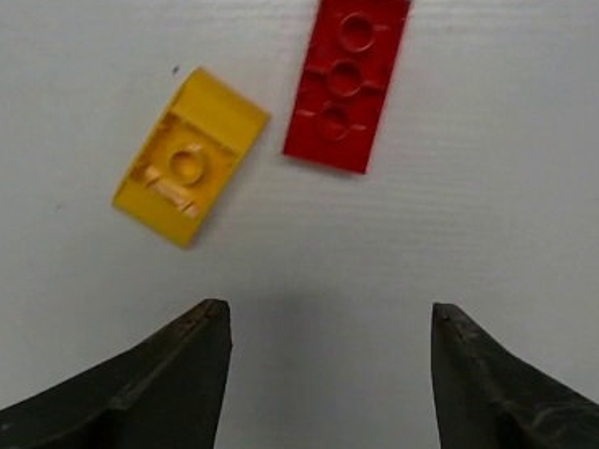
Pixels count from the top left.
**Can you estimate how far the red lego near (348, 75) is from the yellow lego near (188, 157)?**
About 6.4cm apart.

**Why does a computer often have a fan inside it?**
The fan moves air through the computer to carry heat away from parts such as the processor.

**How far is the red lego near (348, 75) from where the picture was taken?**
22.8cm, roughly.

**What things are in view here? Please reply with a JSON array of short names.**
["yellow toy brick", "red toy brick", "gripper fingers", "white surface"]

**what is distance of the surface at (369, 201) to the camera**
Looks like 25.9cm.

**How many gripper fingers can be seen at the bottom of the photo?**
Two fingers

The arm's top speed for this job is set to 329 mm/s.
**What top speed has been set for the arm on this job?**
The arm's top speed is set to 329 mm/s.

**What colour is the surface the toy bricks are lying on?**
White or light grey

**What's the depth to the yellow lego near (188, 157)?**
It's 23.5cm away.

